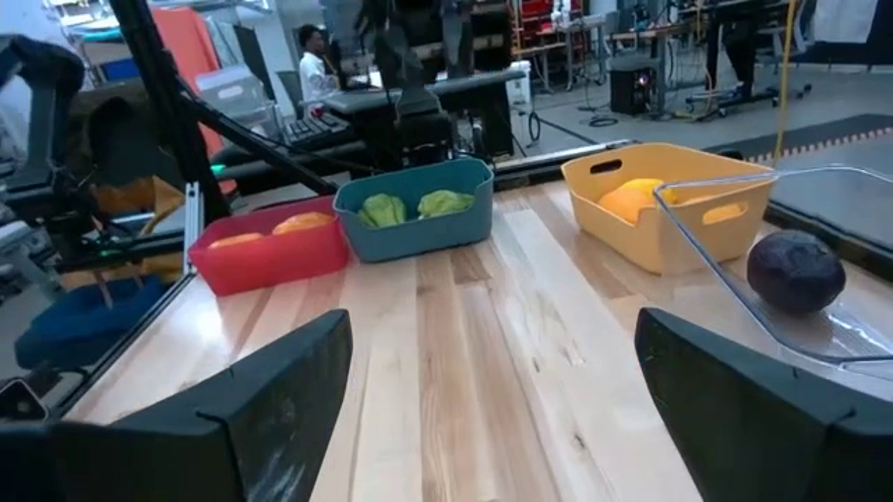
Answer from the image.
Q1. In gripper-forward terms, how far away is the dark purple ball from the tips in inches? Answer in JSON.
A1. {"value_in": 8.4}

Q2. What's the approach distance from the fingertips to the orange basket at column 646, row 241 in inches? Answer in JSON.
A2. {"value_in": 12.3}

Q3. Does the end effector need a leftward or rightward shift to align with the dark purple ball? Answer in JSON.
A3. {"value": "right"}

